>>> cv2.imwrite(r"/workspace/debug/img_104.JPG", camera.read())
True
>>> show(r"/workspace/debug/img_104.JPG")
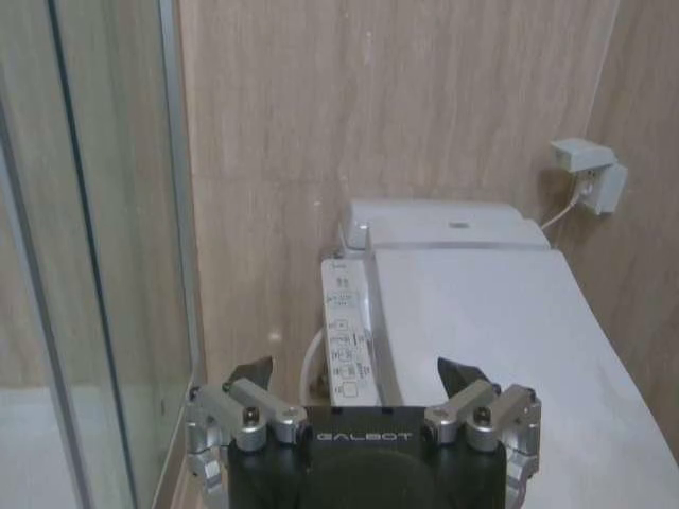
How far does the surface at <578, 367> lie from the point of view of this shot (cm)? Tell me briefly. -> 54.0 cm or so.
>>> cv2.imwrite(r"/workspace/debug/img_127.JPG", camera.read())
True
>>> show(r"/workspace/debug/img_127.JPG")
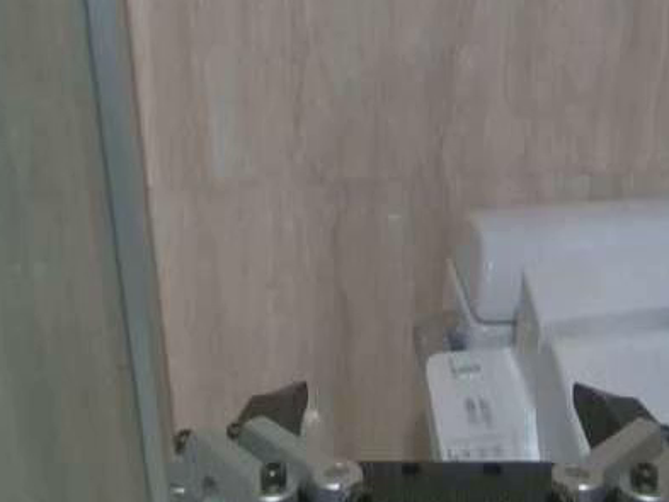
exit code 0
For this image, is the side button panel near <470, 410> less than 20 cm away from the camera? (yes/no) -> No.
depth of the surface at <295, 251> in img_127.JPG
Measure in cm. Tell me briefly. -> The camera is 74.0 cm from the surface at <295, 251> in img_127.JPG.
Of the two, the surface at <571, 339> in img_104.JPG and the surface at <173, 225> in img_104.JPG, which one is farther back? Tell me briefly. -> The surface at <173, 225> in img_104.JPG is the farther one.
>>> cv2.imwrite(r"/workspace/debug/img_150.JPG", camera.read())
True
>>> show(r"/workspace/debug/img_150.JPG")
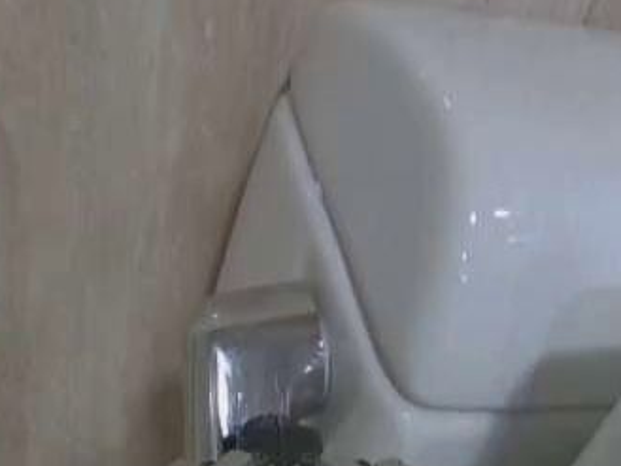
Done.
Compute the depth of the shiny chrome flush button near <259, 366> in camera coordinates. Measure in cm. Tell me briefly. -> It's roughly 23.1 cm from the lens.
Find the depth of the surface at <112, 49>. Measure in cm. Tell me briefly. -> Its depth is about 30.4 cm.
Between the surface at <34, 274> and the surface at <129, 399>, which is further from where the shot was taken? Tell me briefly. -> The surface at <129, 399> is the farther one.
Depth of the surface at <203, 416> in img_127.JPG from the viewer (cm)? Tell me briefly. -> Estimated at 78.7 cm.
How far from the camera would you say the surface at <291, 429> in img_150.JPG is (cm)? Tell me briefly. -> Around 18.9 cm.
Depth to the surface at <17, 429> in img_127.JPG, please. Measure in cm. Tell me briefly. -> About 79.5 cm.
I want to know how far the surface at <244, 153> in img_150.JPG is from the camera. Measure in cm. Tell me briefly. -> I'd say 35.6 cm.
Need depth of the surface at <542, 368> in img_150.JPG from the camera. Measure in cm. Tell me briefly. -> Looks like 21.7 cm.
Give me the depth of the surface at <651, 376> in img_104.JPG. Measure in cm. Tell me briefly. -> I'd estimate 80.5 cm.
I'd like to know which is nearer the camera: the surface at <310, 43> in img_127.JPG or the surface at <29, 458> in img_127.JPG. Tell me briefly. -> It's the surface at <310, 43> in img_127.JPG.
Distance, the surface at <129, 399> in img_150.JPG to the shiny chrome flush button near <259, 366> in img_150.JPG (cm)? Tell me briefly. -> Close to 21.4 cm.
